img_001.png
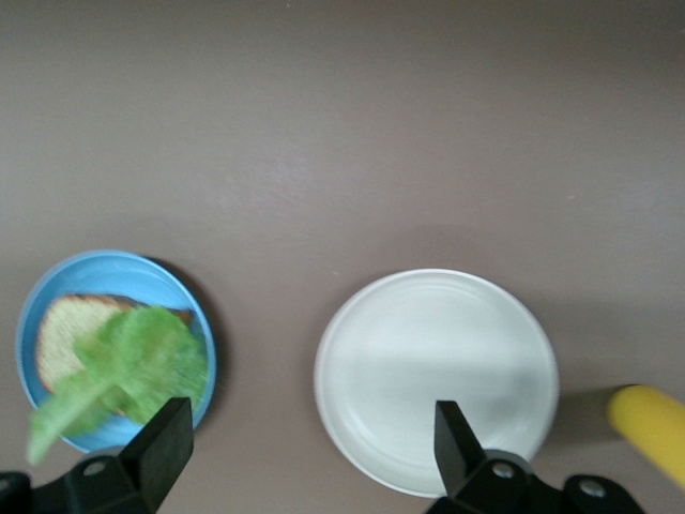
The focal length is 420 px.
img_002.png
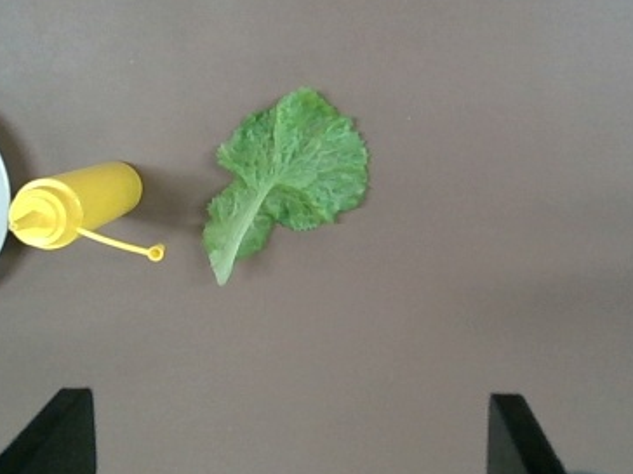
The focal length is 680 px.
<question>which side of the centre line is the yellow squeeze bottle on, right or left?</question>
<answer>left</answer>
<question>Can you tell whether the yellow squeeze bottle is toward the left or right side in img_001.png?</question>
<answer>right</answer>
